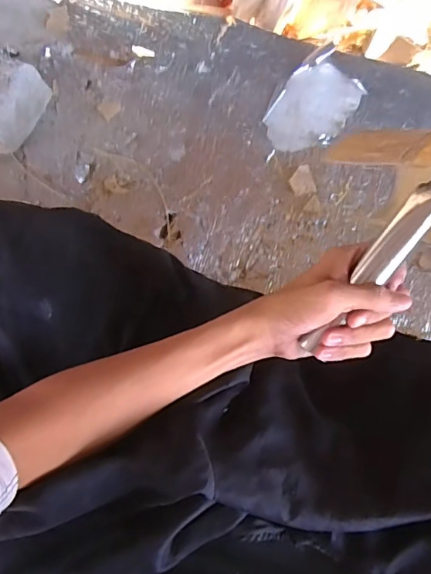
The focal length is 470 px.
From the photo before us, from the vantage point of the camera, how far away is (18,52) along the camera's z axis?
2.256ft

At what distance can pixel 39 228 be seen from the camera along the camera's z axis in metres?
0.47

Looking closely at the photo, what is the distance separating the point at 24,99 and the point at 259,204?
35.0 centimetres

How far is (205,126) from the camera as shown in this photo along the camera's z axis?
68.5 centimetres

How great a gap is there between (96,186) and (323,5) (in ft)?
2.91

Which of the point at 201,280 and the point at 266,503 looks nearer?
the point at 266,503

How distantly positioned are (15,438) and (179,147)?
45.5 cm

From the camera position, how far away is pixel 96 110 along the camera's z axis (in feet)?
2.21

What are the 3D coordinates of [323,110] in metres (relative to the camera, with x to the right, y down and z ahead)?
(0.156, -0.259, 0.693)

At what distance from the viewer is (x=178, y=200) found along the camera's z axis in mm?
657

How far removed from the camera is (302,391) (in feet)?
1.60

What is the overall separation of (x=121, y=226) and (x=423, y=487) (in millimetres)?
451

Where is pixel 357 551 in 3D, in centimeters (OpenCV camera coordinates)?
(11.7, 22.1, 41.6)

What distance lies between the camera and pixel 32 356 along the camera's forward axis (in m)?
0.44

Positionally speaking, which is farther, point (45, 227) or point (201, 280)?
point (201, 280)

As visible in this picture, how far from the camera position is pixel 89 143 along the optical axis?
66.5 cm

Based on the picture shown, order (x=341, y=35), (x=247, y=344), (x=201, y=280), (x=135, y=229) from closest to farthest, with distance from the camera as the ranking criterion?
(x=247, y=344)
(x=201, y=280)
(x=135, y=229)
(x=341, y=35)

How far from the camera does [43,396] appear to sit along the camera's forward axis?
0.40 m

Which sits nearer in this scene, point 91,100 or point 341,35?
point 91,100

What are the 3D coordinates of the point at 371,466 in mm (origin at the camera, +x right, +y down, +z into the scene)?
(140, 162, 451)

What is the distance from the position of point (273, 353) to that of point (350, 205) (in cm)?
30.3

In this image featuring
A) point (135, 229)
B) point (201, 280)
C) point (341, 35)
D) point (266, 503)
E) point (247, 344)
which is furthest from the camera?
point (341, 35)

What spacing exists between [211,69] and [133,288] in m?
0.40
